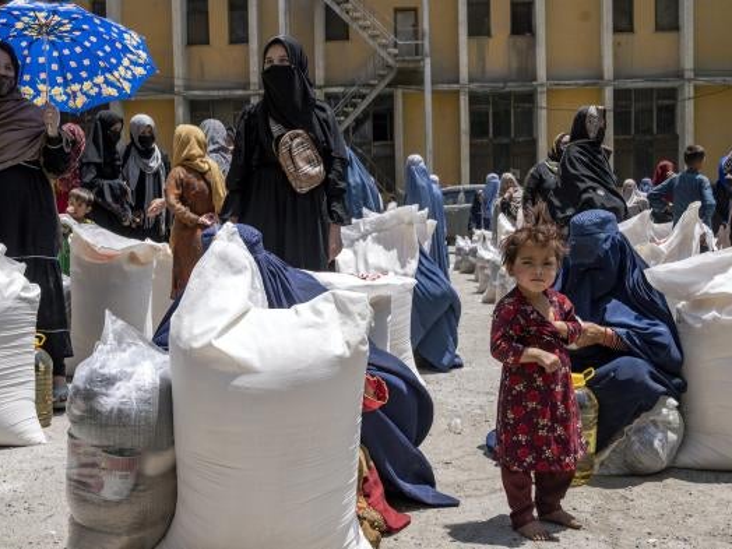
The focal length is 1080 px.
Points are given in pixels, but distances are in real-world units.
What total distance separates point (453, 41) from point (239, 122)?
23.5 metres

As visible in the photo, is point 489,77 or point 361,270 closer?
point 361,270

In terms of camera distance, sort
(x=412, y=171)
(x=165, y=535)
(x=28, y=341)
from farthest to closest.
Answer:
(x=412, y=171)
(x=28, y=341)
(x=165, y=535)

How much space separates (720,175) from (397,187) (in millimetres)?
18495

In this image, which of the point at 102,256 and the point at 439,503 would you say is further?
the point at 102,256

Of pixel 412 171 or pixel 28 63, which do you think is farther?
pixel 412 171

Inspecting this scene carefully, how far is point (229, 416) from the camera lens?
285 centimetres

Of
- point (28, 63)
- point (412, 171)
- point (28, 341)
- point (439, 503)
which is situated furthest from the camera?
point (412, 171)

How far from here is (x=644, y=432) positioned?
167 inches

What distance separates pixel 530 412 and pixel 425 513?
57 cm

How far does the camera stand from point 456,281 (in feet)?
47.2

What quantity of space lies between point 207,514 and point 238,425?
11.1 inches

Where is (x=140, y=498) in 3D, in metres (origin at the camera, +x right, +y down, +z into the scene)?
(-0.62, 0.62, 3.01)

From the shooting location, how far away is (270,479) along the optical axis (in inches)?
114

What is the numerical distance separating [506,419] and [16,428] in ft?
7.58

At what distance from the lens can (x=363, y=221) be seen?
657 cm

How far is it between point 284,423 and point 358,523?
0.57 m

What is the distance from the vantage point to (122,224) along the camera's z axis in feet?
24.0

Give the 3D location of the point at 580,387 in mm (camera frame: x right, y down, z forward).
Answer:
(825, 435, 4139)

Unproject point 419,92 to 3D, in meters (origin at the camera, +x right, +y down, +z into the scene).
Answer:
(1.40, -4.72, 28.07)

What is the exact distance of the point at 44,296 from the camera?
17.8 ft

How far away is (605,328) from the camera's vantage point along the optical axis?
4067 mm

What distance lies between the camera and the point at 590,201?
21.5ft
